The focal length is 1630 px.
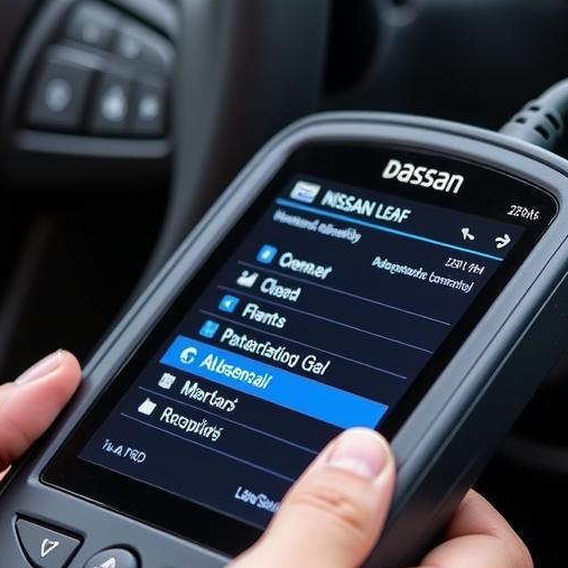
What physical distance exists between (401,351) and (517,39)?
41 centimetres

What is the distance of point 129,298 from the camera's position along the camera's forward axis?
0.90 m

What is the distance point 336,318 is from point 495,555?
0.11 metres

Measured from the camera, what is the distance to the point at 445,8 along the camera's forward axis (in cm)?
91

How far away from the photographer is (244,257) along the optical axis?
2.09ft

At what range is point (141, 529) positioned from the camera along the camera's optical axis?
1.86ft

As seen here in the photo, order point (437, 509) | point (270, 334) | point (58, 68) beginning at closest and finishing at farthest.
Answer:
1. point (437, 509)
2. point (270, 334)
3. point (58, 68)

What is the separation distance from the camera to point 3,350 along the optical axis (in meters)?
0.91

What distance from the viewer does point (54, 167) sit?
842 mm

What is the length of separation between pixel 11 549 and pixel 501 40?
0.47m

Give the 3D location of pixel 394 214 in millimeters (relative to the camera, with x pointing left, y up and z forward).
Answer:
(-42, 26, 611)

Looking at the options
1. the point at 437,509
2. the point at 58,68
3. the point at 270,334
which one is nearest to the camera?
the point at 437,509

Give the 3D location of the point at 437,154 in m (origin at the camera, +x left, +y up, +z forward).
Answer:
(-0.06, 0.05, 0.61)

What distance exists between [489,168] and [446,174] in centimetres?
2

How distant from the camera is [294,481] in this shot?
1.82ft

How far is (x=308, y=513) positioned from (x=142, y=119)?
37 cm

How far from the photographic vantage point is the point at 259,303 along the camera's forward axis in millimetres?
619

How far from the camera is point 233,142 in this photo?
0.66m

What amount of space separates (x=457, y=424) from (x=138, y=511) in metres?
0.13

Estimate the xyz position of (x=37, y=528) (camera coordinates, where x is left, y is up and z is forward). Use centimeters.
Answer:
(9, -9, 59)

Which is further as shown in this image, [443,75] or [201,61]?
[443,75]

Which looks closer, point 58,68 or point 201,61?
point 201,61
